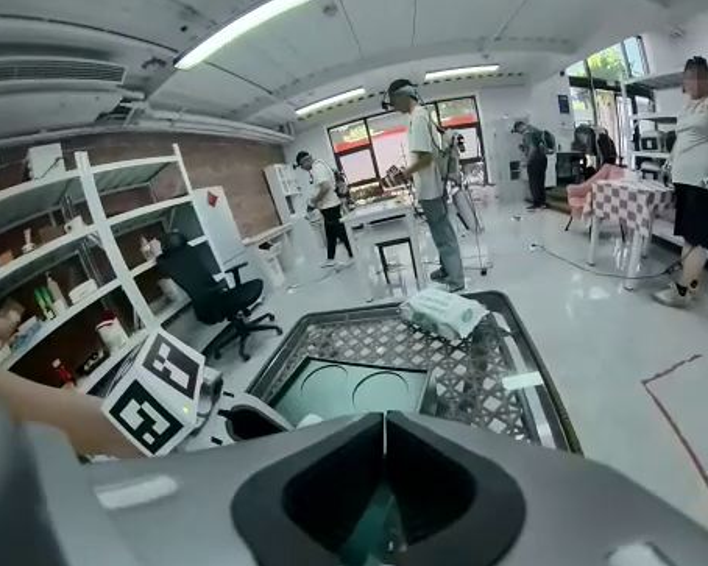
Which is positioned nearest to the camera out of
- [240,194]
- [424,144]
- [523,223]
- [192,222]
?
[424,144]

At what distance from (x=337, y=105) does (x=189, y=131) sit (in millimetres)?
3039

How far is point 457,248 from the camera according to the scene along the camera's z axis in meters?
1.745

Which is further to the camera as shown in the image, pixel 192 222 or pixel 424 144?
pixel 192 222

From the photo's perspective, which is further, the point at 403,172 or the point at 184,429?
the point at 403,172

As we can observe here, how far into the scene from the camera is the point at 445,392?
14.52 inches

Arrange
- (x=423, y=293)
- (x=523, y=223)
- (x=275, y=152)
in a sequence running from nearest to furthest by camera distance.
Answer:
(x=423, y=293) → (x=523, y=223) → (x=275, y=152)

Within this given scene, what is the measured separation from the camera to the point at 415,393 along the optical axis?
0.298 m

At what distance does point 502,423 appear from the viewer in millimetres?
275

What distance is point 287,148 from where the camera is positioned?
4.981 metres

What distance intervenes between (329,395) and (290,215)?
478.7cm

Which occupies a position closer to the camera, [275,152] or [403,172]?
[403,172]

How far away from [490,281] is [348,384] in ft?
6.304

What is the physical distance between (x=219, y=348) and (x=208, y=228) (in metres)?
1.229

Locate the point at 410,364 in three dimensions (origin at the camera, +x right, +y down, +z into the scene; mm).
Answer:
(115, 167, 457)

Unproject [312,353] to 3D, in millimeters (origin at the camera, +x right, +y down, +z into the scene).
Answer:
(-110, 182, 601)

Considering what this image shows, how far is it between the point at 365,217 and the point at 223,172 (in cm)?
292.4

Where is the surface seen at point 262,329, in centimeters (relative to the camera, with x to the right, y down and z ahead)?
(-81.4, 40.6, 202.7)

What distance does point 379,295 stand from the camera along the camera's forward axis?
222.5 cm

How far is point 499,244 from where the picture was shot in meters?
2.517

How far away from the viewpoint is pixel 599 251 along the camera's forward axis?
65.42 inches

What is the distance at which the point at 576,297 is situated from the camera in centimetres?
129.2

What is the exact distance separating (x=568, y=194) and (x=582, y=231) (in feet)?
1.710
